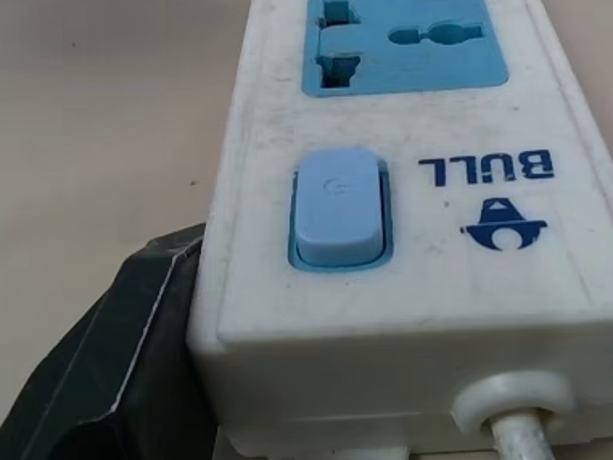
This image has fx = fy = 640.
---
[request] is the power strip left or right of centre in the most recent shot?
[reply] right
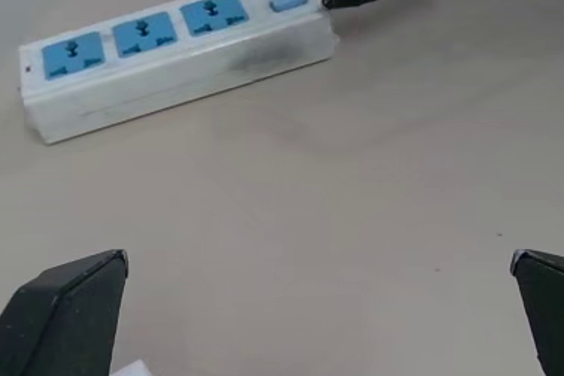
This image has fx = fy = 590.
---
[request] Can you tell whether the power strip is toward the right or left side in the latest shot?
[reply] left
